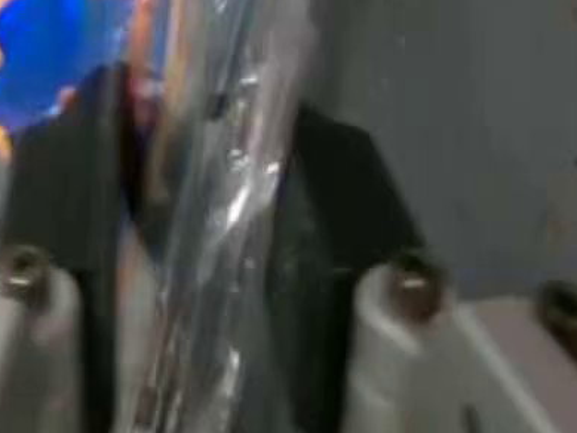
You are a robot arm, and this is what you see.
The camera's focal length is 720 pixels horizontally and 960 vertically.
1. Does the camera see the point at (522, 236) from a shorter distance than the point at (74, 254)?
no
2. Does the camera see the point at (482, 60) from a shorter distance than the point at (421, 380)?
no
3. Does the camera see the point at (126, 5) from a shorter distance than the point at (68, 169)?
no
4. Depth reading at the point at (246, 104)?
0.120 meters
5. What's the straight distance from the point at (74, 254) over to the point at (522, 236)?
0.062 meters
